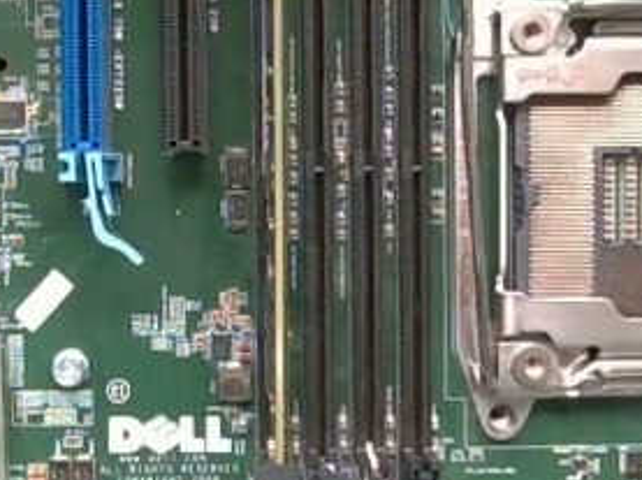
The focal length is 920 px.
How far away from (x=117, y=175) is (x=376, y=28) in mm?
64

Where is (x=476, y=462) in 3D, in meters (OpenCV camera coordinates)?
(0.034, 0.049, 0.204)

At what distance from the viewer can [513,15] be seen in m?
0.19

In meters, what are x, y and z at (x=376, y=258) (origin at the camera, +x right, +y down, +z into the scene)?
(0.012, 0.004, 0.197)

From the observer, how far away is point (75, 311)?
0.643 feet

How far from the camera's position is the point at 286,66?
0.637 feet

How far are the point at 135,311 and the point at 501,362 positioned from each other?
79 mm

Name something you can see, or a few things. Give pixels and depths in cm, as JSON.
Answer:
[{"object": "motherboard", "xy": [158, 337], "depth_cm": 19.8}]

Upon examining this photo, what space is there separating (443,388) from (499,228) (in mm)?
37

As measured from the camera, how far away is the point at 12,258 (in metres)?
0.19

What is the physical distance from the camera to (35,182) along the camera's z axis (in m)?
0.19

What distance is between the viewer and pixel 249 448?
0.657ft

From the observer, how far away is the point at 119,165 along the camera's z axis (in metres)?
0.19

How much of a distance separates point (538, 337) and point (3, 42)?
0.432ft

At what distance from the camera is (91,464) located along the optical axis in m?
0.20
